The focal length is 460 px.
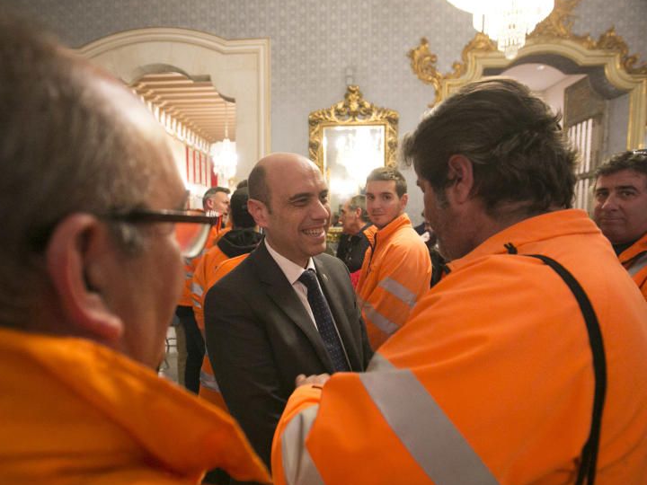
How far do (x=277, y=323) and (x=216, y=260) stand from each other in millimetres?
1902

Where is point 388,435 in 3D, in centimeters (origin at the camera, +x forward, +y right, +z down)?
(77, 11, 33)

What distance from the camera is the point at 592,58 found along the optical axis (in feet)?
21.0

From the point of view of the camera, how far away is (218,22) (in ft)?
21.4

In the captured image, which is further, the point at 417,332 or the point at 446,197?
the point at 446,197

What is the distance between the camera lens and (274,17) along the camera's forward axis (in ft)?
21.2

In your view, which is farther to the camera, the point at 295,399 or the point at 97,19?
the point at 97,19

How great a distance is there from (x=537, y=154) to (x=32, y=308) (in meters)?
1.10

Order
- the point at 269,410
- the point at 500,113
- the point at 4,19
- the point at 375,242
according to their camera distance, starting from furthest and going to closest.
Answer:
the point at 375,242
the point at 269,410
the point at 500,113
the point at 4,19

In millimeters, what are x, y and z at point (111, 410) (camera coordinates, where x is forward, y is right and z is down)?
(416, -200, 159)

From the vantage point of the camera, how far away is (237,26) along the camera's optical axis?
256 inches

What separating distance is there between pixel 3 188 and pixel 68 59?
155 millimetres

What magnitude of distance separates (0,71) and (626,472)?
3.69 ft

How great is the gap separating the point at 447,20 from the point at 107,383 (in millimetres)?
6967

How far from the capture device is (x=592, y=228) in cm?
108

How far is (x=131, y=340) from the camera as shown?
0.53 m

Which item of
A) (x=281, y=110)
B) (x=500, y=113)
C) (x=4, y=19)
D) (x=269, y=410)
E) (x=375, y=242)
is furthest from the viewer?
(x=281, y=110)

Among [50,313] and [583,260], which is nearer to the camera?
[50,313]

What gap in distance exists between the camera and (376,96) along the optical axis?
644 cm

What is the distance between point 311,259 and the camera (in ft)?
6.80

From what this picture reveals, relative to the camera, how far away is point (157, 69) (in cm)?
676

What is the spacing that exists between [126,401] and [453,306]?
0.62m

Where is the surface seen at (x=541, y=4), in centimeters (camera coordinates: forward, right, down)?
(400, 176, -194)
